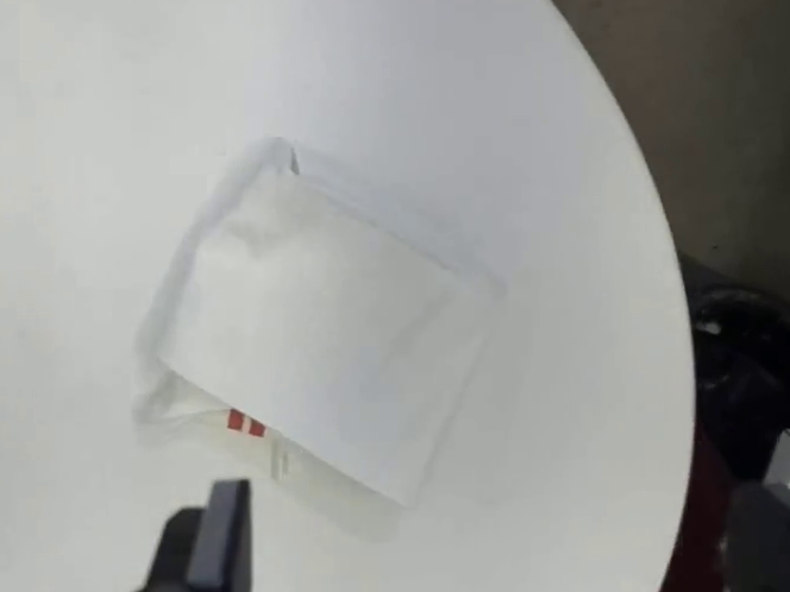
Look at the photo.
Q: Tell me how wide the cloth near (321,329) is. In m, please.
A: 0.191 m
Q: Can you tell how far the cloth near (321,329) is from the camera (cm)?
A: 51.3 cm
